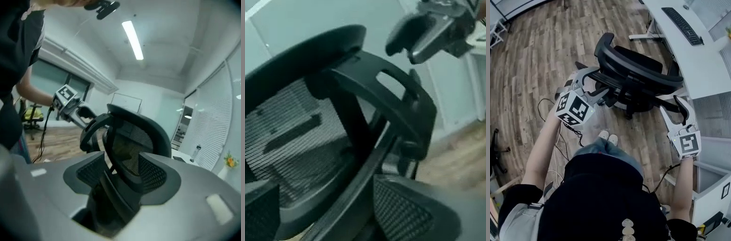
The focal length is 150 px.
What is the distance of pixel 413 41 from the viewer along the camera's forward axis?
0.27 meters

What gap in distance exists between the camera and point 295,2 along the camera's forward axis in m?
0.86

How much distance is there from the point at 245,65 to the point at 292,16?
601mm

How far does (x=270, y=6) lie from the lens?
0.84 meters

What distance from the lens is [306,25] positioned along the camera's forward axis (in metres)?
0.96

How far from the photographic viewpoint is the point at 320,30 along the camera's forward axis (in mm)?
988

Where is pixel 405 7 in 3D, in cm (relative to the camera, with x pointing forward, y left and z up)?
(99.5, -34.3, 81.8)

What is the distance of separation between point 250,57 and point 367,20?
1010mm

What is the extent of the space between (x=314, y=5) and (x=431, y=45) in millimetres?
1099

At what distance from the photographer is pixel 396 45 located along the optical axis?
0.26 m

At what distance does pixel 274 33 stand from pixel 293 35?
159 mm

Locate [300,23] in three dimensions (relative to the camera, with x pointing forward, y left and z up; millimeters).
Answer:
(940, 456, 735)

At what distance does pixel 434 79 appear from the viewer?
127.4 cm

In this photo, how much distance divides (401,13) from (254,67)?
127.4 centimetres

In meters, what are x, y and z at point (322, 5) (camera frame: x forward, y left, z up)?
(0.909, 0.269, 0.844)

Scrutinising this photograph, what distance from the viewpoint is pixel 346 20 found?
983 millimetres

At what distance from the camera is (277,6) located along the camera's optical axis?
2.790ft
